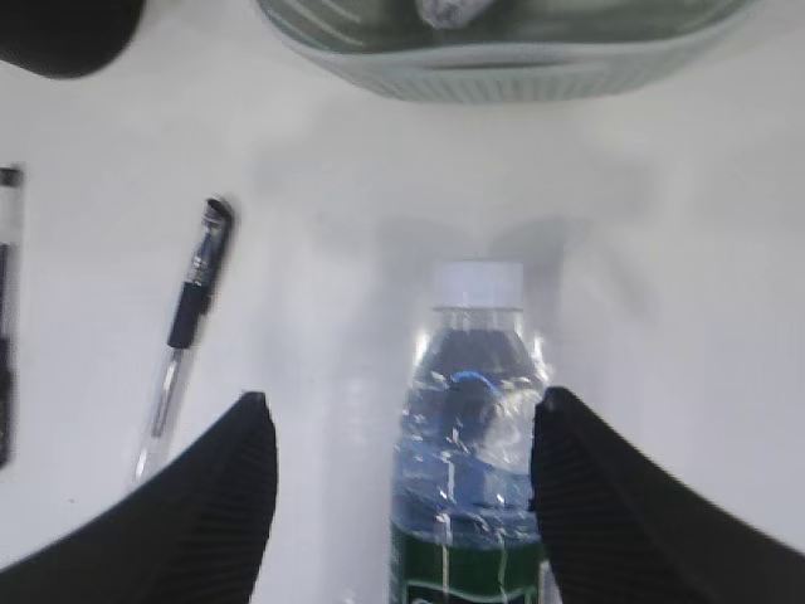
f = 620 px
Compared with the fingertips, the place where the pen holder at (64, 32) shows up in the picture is higher.
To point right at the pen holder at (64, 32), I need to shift 14 cm to the left and 6 cm up.
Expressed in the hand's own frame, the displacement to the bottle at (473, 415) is 3 cm to the right, 6 cm down and 7 cm forward.
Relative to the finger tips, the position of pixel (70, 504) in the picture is lower.
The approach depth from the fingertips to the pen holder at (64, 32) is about 19 cm.
